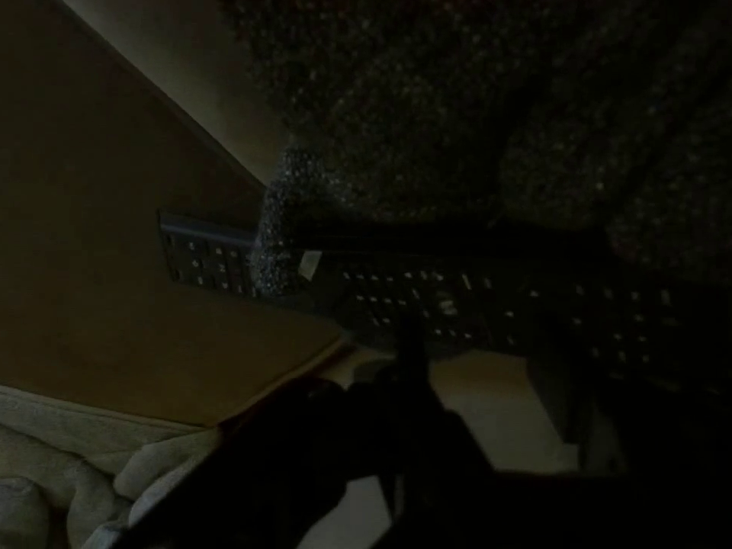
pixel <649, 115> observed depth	0.123m
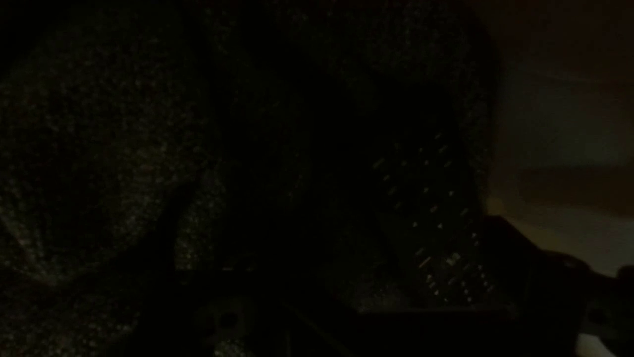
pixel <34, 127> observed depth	0.105m
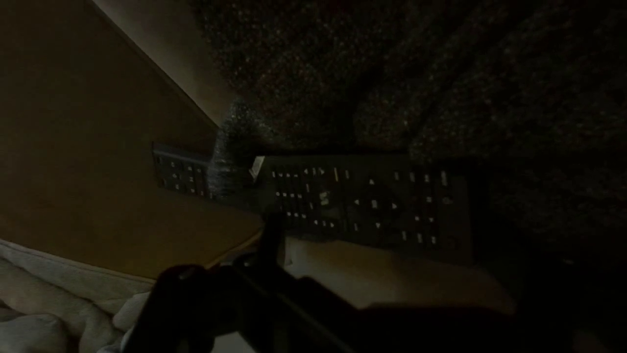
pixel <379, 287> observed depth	0.246m
